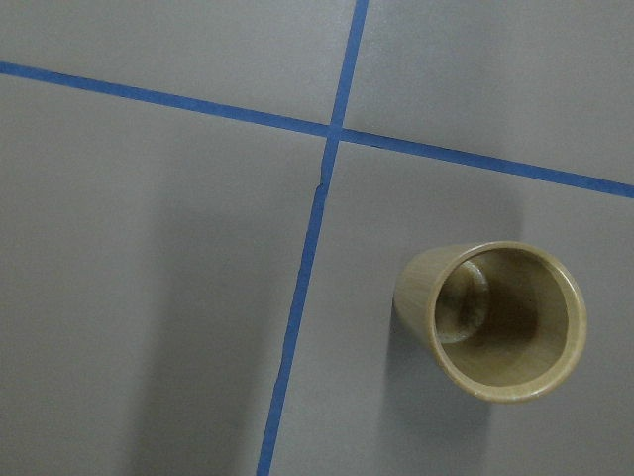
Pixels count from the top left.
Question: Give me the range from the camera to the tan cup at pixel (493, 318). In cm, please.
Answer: 34.7

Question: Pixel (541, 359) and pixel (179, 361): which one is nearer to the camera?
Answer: pixel (541, 359)

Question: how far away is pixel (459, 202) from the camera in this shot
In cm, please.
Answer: 36.7

